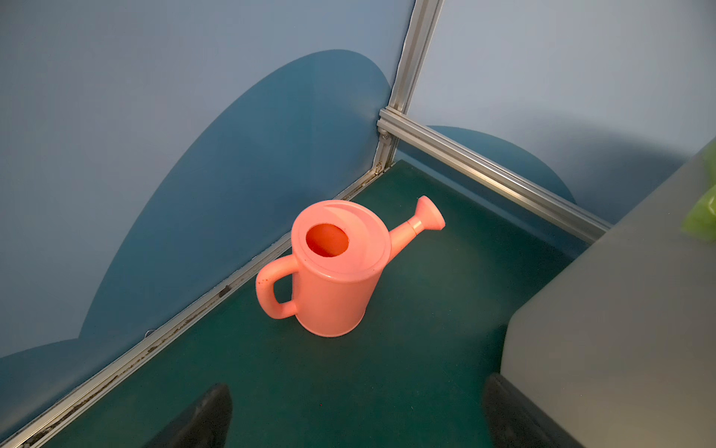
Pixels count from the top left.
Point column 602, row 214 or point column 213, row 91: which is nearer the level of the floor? Point column 602, row 214
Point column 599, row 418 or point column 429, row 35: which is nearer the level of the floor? Point column 599, row 418
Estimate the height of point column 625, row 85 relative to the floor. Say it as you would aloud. Twenty-three centimetres
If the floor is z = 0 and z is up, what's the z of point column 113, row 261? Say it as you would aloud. Eight centimetres
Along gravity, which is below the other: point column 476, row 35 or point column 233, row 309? Point column 233, row 309
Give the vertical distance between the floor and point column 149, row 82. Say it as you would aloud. Twenty centimetres
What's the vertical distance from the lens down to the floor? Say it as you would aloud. Twenty-nine centimetres
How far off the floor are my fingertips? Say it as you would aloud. Nineteen centimetres
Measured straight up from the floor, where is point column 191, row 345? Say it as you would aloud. Zero centimetres
